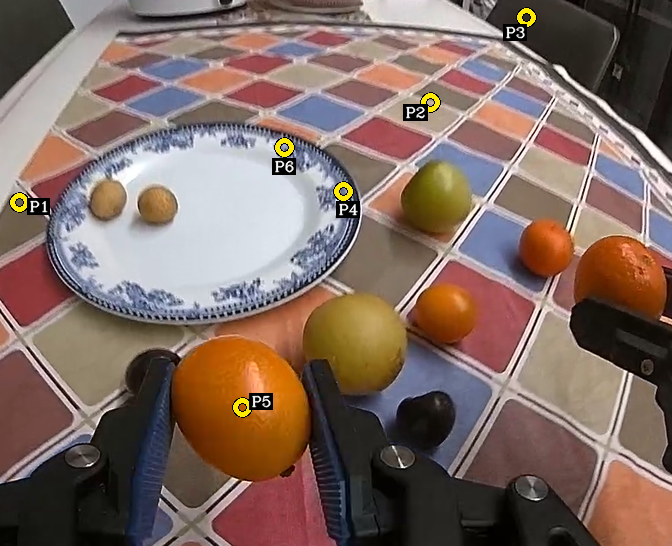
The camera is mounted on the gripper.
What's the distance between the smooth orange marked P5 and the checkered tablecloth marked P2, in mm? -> Approximately 470 mm.
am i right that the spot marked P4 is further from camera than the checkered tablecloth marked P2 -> No.
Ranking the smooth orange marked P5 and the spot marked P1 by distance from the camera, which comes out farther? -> The spot marked P1.
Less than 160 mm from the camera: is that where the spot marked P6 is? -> No.
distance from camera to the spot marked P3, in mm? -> Approximately 809 mm.
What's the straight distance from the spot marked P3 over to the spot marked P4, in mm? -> Approximately 802 mm.
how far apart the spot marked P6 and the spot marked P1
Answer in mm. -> Approximately 225 mm.
